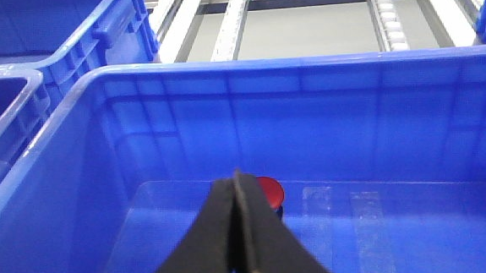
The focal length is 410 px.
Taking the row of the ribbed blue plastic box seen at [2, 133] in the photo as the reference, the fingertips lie below it.
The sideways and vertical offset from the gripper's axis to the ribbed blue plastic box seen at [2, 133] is 18 cm to the left and 7 cm down.
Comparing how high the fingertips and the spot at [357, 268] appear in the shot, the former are higher.
